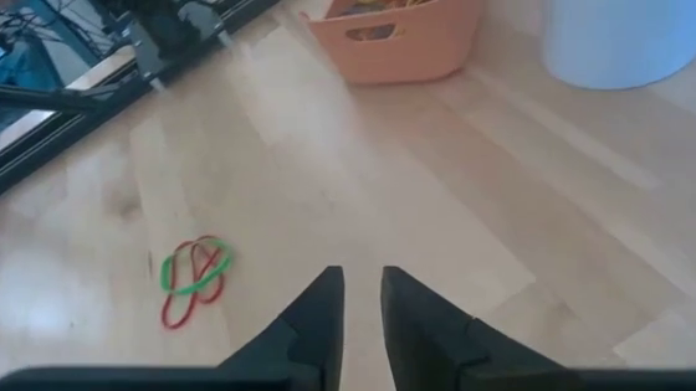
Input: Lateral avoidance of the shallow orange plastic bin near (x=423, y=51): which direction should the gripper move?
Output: Left
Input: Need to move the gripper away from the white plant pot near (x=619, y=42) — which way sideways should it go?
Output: Left
